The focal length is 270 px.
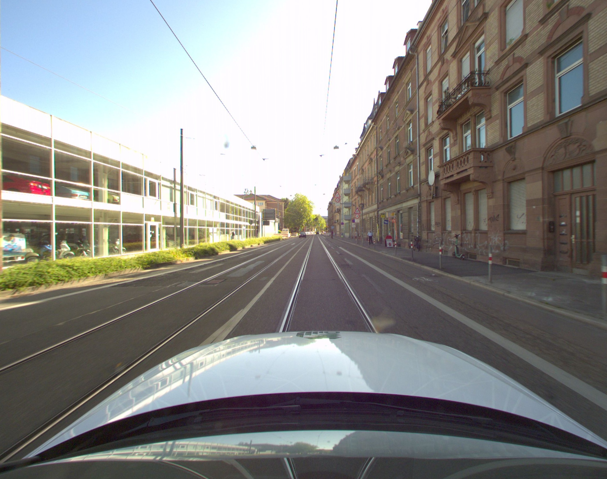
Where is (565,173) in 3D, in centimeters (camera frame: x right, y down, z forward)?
(846, -209, 818)

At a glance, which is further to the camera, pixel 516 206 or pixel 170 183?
pixel 170 183

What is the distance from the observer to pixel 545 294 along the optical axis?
5.92 metres

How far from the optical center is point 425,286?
24.0ft

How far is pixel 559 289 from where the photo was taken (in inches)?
247

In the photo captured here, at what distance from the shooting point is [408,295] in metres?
6.28

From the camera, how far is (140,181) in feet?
78.3

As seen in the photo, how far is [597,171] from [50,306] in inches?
541

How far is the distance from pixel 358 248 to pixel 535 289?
19.5m

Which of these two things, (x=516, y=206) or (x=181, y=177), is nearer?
(x=516, y=206)

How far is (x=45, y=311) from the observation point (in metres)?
5.60

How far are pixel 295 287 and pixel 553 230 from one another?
344 inches

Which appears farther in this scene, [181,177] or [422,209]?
[181,177]

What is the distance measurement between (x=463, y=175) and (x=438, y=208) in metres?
4.50

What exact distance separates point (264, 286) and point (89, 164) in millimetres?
16849

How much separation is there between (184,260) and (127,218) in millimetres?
7758

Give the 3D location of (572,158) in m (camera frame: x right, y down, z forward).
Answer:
(8.01, -2.36, 7.51)

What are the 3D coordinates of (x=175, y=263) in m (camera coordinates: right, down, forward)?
(-6.57, 1.21, 14.18)

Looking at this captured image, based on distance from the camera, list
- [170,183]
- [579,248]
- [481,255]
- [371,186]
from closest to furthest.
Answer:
[579,248]
[481,255]
[170,183]
[371,186]

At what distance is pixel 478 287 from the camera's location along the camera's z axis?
7412 mm

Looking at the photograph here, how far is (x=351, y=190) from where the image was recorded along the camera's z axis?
5533cm

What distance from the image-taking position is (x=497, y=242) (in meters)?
10.9

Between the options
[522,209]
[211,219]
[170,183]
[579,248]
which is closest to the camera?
[579,248]
